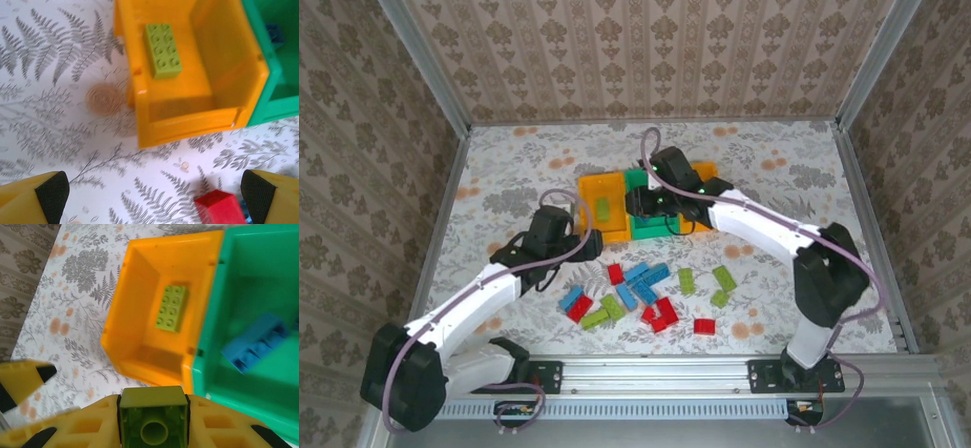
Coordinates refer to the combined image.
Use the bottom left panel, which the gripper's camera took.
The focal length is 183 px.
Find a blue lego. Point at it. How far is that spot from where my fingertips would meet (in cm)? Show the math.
Where the fingertips would meet: at (153, 405), depth ≈ 9.3 cm
Blue lego: at (254, 343), depth ≈ 18.2 cm
Ahead = object depth - fingertip depth = 18.2 - 9.3 = 8.9 cm
Right of the fingertips ≈ 10.3 cm
Down from the fingertips ≈ -2.8 cm
Straight-line distance = √(ahead² + right² + down²) = √(8.9² + 10.3² + (-2.8)²) = 13.9 cm
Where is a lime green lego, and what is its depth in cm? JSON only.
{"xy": [152, 399], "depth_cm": 8.2}
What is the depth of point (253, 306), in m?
0.22
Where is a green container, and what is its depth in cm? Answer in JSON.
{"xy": [211, 378], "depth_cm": 19.5}
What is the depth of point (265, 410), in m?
0.16
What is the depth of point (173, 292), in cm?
25.5
